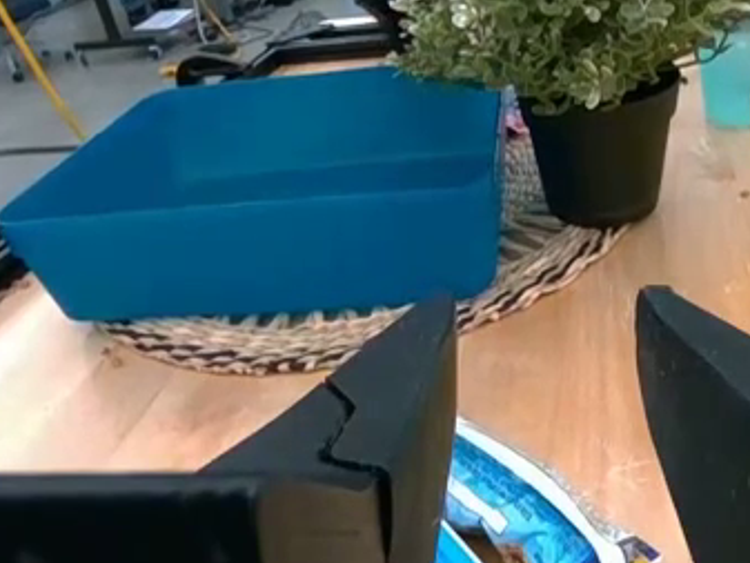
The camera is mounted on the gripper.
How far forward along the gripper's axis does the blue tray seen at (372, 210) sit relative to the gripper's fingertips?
21.1 cm.
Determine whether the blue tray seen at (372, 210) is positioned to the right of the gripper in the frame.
No.
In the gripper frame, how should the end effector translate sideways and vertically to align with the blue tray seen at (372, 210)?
5.8 cm left, then 6.8 cm down.
